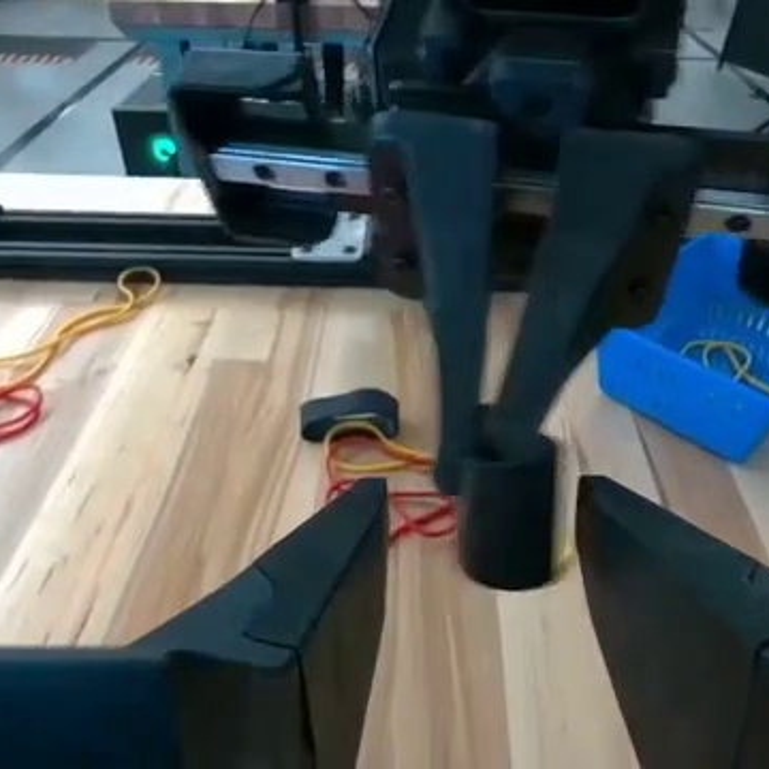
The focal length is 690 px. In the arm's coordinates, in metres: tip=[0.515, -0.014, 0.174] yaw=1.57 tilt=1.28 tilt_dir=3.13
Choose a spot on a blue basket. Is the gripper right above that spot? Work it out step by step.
Blue basket: pixel (686, 394)
Spot straight below the gripper: (491, 511)
Error right in the image ≈ 0.129 m
Error up in the image ≈ 0.216 m
Image right, in the arm's axes = (cos(yaw), sin(yaw)) = (cos(1.57), sin(1.57)) = (0.001, 1.000)
Image up, in the arm's axes = (-sin(yaw), cos(yaw)) = (-1.000, 0.001)
Move = error right × image right + error up × image up = 0.129 × (0.001, 1.000) + 0.216 × (-1.000, 0.001) = (-0.216, 0.129) m
Target = tip + move = (0.515, -0.014) + (-0.216, 0.129) = (0.299, 0.115) m
Distance to move = √((-0.216)² + 0.129²) = 0.252 m
Lined up (within 0.02 m)? 0.252 ≥ 0.02, so no
